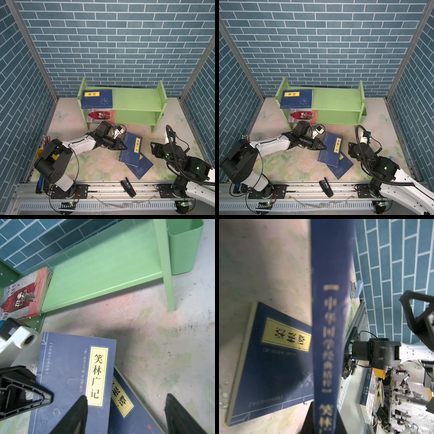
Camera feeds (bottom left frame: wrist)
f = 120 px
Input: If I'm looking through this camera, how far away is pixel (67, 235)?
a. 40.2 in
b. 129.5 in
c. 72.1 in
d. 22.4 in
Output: d. 22.4 in
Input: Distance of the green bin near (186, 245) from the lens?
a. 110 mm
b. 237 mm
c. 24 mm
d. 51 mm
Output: b. 237 mm
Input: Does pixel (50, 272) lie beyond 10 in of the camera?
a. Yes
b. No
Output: a. Yes
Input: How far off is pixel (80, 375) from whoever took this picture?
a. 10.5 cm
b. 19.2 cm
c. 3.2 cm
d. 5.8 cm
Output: b. 19.2 cm
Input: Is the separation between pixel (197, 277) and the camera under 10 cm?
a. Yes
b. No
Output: b. No
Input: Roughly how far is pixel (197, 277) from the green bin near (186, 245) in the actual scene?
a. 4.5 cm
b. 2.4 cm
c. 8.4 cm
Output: c. 8.4 cm
